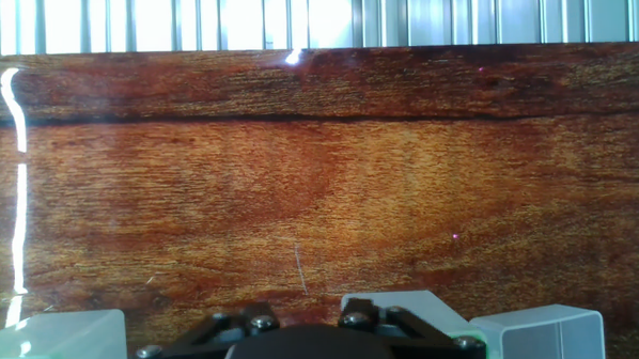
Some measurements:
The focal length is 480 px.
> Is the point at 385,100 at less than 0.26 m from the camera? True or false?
False
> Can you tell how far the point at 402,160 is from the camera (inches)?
16.7 in
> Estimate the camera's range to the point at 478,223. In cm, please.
42.5 cm
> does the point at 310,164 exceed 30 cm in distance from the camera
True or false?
True
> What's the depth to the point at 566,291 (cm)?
42.6 cm
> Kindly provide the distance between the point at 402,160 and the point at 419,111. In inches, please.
1.8 in
